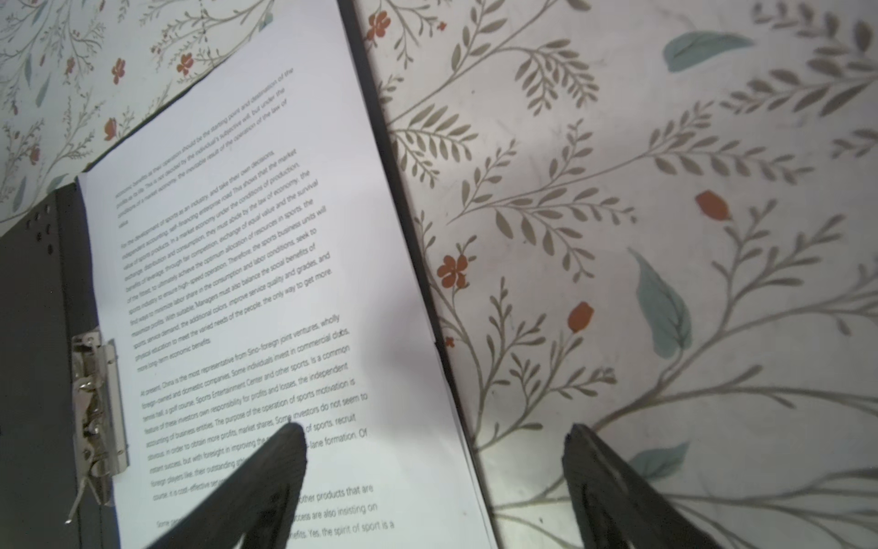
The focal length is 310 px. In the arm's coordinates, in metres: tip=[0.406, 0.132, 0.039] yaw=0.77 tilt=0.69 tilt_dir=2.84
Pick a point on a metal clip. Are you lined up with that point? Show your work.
Metal clip: at (97, 404)
Spot straight below the gripper: (454, 420)
Error right in the image ≈ -0.220 m
Error up in the image ≈ -0.013 m, after correcting for the viewing angle (in raw pixels, the point is above the landing spot)
Image right, in the arm's axes = (cos(yaw), sin(yaw)) = (cos(0.77), sin(0.77)) = (0.718, 0.696)
Image up, in the arm's axes = (-sin(yaw), cos(yaw)) = (-0.696, 0.718)
Move = error right * image right + error up * image up = -0.220 * (0.718, 0.696) + (-0.013) * (-0.696, 0.718) = (-0.149, -0.162) m
Goal = tip + move = (0.406, 0.132) + (-0.149, -0.162) = (0.257, -0.030) m
Length of the move = sqrt((-0.149)^2 + (-0.162)^2) = 0.220 m
Lined up (within 0.02 m)? 0.220 >= 0.02, so no
